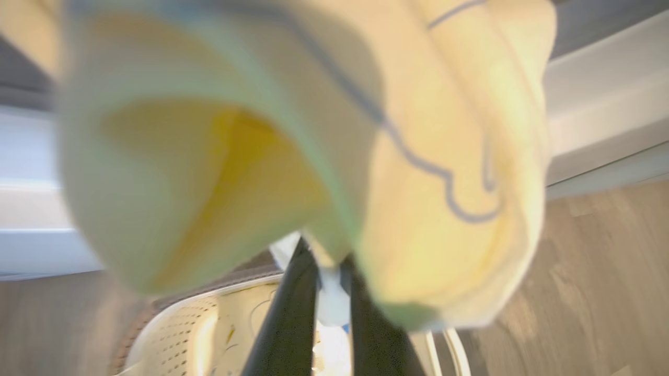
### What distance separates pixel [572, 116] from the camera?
5.1in

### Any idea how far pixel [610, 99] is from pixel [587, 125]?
0.6in

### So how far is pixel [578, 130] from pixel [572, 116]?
0.4in

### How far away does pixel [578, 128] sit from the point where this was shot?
5.2in

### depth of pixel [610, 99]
4.7in

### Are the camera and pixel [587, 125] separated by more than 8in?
no

